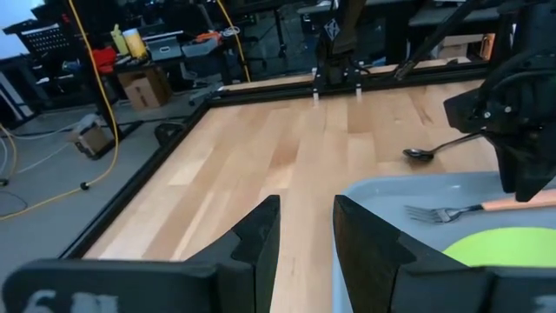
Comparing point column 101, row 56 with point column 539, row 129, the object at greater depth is point column 101, row 56.
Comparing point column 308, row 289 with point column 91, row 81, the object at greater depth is point column 91, row 81.
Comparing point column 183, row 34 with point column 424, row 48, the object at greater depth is point column 183, row 34.
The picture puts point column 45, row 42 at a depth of two hundred twenty centimetres.
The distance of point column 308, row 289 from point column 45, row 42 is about two hundred eighty-eight centimetres.
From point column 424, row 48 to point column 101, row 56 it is two hundred fifty-five centimetres.
